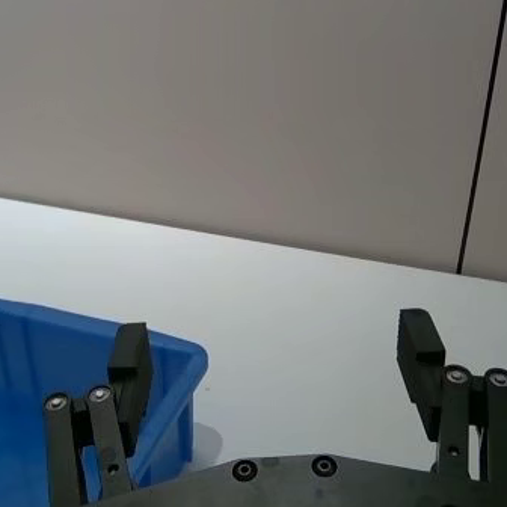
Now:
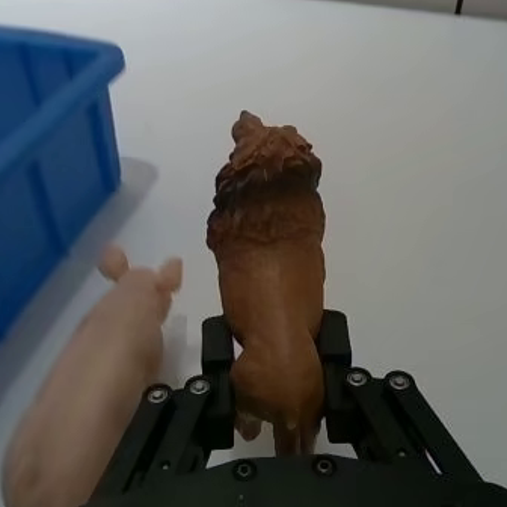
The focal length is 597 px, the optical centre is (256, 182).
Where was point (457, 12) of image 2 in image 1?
[459, 270]
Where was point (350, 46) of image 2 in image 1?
[371, 306]
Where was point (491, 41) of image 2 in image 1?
[488, 302]
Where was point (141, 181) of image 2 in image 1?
[210, 451]
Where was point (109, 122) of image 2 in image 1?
[192, 407]
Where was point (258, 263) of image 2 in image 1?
out of view
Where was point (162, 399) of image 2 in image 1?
on the gripper
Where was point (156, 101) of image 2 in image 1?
[214, 363]
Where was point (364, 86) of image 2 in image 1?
[386, 350]
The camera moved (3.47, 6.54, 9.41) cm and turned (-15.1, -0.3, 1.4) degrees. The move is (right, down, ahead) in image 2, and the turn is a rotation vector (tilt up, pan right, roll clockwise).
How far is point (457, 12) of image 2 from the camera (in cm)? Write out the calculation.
Same point in image 1: (459, 270)
Lens distortion: small
With the camera's turn undone = (459, 270) rotated by (15.1, 0.3, -1.4) degrees = (462, 107)
Parallax in y = 107 - 12 = 95 px
Pixels from centre = 107 - 182 = -75 px
Depth = (focal length * move down - pixels from centre * move ahead) / parallax = (597 * 6.54 - (-75) * 9.41) / 95 = (3904.38 - (-705.75)) / 95 = 4610.13 / 95 = 48.5 cm
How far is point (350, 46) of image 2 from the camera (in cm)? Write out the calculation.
Same point in image 1: (371, 306)
Lens distortion: small
With the camera's turn undone = (371, 306) rotated by (15.1, 0.3, -1.4) degrees = (373, 144)
Parallax in y = 144 - 46 = 98 px
Pixels from centre = 144 - 182 = -38 px
Depth = (focal length * move down - pixels from centre * move ahead) / parallax = (597 * 6.54 - (-38) * 9.41) / 98 = (3904.38 - (-357.58)) / 98 = 4261.96 / 98 = 43.5 cm
